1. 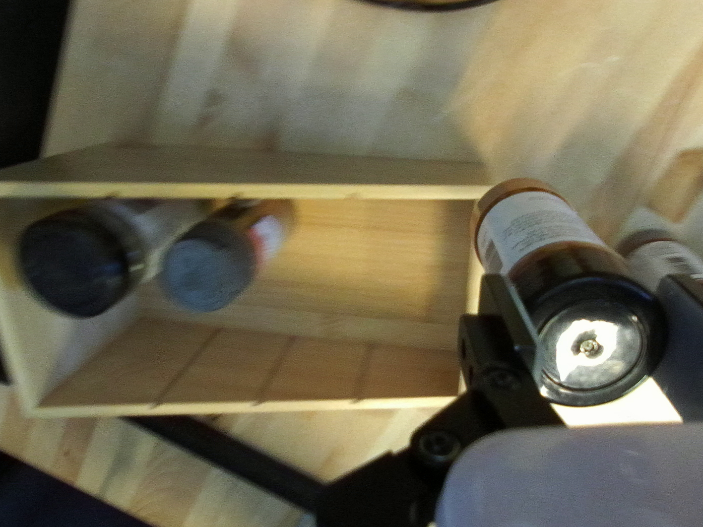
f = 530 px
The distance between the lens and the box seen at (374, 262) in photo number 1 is 37.6 centimetres.
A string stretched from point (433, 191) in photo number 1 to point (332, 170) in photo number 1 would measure 6.6 centimetres.
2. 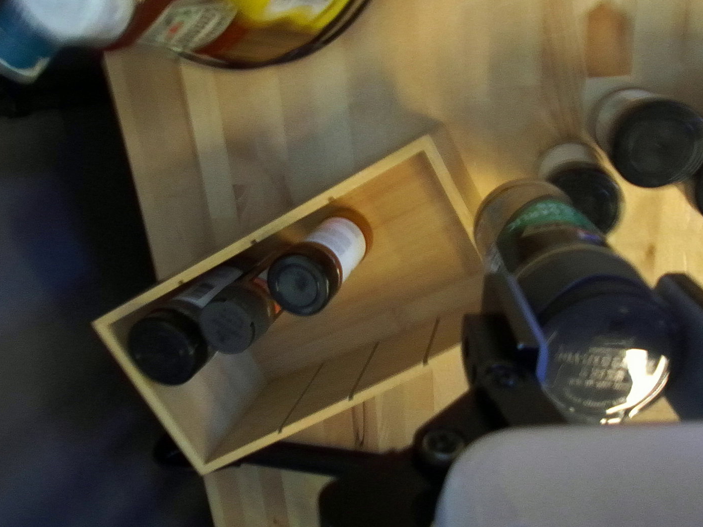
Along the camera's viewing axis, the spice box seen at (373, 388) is 38.7 centimetres out.
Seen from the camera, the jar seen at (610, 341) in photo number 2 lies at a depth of 13.5 centimetres.
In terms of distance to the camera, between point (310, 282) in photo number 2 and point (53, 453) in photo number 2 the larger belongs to point (53, 453) in photo number 2.
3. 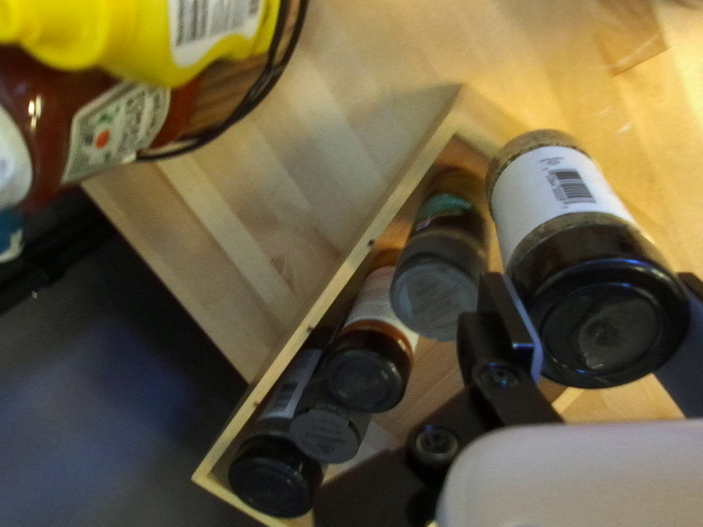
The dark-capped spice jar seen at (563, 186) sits 16.9 centimetres from the camera.
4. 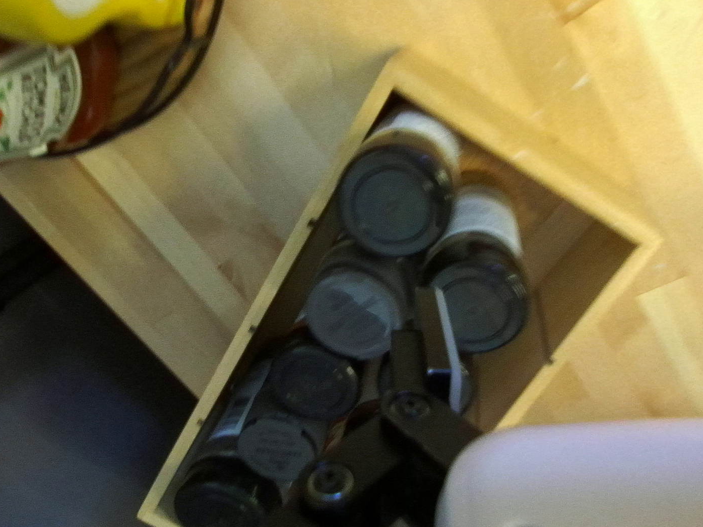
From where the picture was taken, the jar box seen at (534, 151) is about 23.3 centimetres away.
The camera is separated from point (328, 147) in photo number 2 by 42.9 centimetres.
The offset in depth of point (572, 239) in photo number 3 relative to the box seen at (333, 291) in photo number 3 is -14.5 centimetres.
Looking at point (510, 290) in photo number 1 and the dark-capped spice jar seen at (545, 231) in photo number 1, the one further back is the dark-capped spice jar seen at (545, 231) in photo number 1.
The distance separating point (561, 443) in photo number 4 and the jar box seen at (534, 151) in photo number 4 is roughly 18.1 centimetres.
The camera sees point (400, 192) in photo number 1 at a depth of 28.5 centimetres.
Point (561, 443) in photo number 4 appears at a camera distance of 7.6 centimetres.
